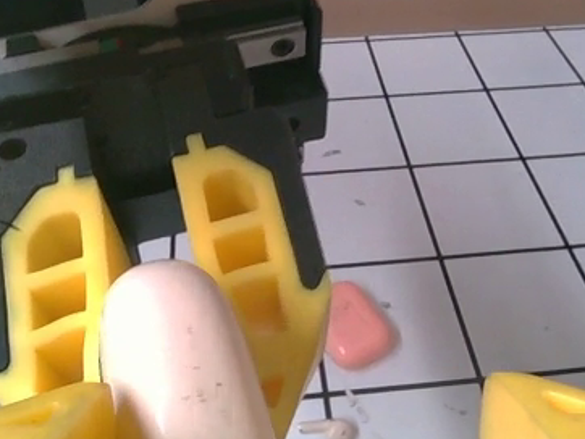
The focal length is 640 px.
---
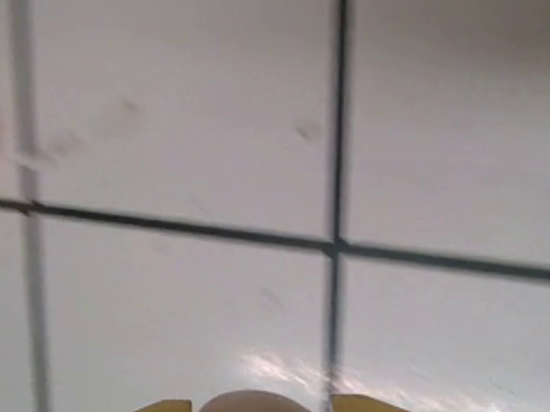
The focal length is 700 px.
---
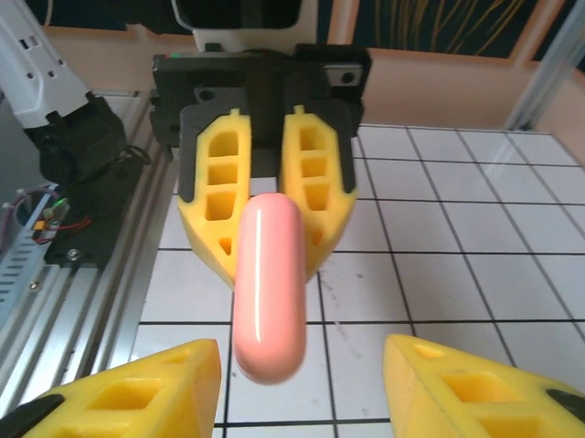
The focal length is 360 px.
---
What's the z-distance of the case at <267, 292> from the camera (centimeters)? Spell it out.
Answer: Ten centimetres
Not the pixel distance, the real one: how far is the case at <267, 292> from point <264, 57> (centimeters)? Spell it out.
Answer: Ten centimetres
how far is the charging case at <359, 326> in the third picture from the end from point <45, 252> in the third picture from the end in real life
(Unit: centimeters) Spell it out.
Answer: Thirty-two centimetres
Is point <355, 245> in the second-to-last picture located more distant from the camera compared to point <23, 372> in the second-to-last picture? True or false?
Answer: False
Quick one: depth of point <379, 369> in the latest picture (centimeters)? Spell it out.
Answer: Thirty-seven centimetres
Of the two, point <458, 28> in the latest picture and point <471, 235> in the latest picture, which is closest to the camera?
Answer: Point <471, 235> in the latest picture
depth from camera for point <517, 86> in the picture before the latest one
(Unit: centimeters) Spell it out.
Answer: Sixteen centimetres
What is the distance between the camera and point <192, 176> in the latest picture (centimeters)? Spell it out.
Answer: Thirteen centimetres
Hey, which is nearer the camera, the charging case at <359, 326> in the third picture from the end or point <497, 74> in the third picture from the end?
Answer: The charging case at <359, 326> in the third picture from the end
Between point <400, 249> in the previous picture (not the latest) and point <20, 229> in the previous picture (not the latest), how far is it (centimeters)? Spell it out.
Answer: Twelve centimetres
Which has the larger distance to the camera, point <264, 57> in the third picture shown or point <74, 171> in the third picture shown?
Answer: Point <74, 171> in the third picture shown
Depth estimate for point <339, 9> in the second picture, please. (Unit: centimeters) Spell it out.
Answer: Seventeen centimetres
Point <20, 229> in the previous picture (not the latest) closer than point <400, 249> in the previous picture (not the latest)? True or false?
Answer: False
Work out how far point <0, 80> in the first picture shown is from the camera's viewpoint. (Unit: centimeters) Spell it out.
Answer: Fourteen centimetres
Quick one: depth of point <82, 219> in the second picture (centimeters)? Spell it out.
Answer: Twenty-one centimetres
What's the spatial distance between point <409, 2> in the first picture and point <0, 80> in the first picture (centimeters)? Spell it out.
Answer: Sixty-seven centimetres
